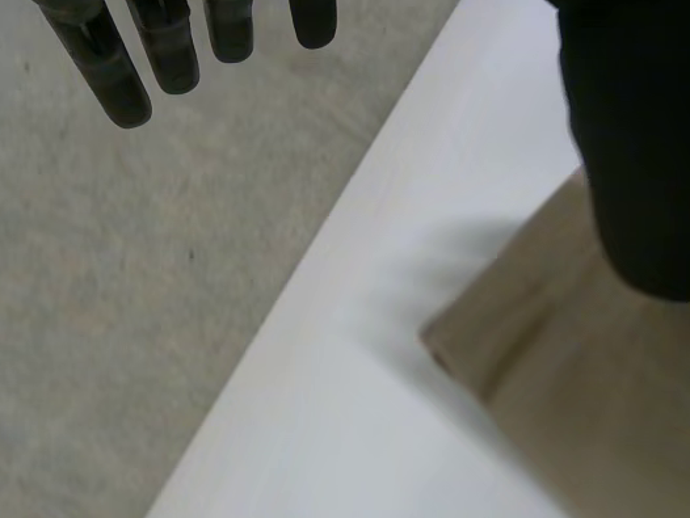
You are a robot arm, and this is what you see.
Input: Camera distance of the spot at pixel (468,126) (cm)? Round it. Number only.
Output: 36
Input: Camera distance of the spot at pixel (284,189) (cm)? Round it. Number only.
Output: 54
Input: Camera distance of the spot at pixel (4,9) (cm)? Round it. Number only.
Output: 45
Input: Camera distance of the spot at pixel (304,255) (cm)? Round it. Number only.
Output: 55
